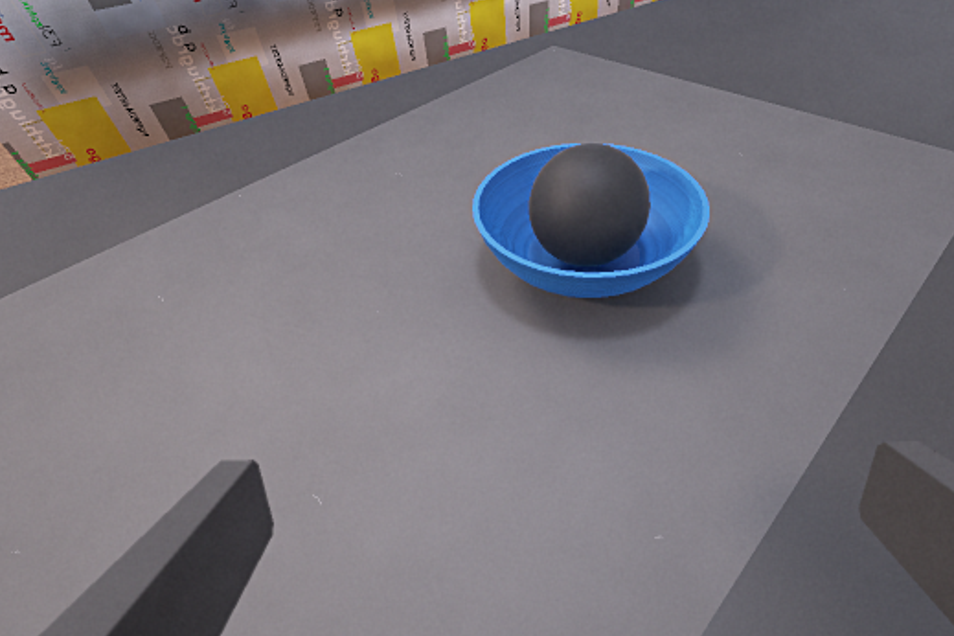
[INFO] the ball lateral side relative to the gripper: Right.
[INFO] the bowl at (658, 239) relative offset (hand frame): 3.0 inches right, 0.2 inches up, 7.8 inches forward.
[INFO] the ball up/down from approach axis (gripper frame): 1.1 inches up.
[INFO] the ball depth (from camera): 8.8 inches.
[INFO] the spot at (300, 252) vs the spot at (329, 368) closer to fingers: The spot at (329, 368).
